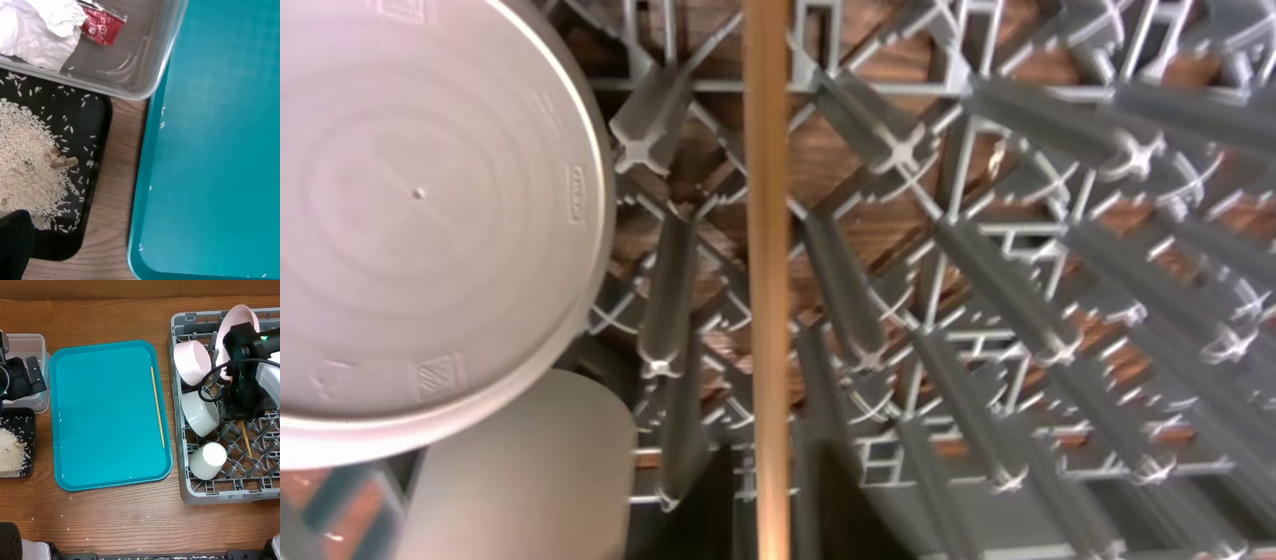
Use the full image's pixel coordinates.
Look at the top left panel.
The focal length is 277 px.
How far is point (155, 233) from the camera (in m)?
0.338
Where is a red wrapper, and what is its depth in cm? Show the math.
Location: (102, 27)
Endpoints: (86, 19), (117, 34)
Size in pixels = √((117 - 86)² + (34 - 19)²) = 34 px
Actual size ≈ 3.2 cm
Depth = focal length × actual size / size in pixels = 277 × 3.2 / 34 = 26.1 cm
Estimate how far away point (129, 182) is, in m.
0.327
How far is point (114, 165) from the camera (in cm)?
32.1
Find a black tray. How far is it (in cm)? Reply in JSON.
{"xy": [93, 119], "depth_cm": 31.1}
